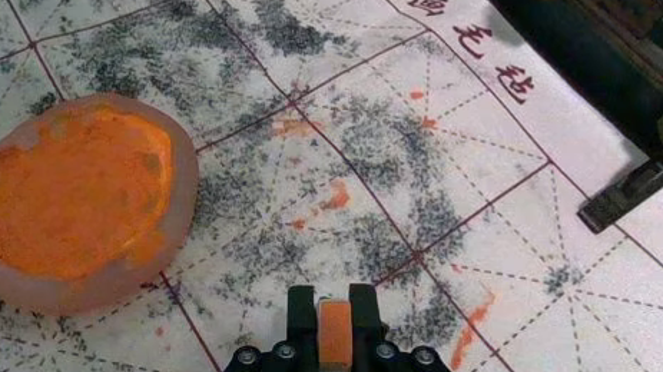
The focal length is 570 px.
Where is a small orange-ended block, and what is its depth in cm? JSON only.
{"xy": [334, 314], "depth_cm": 14.7}
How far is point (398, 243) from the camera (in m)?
0.257
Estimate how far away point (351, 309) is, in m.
0.148
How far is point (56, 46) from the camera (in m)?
0.297
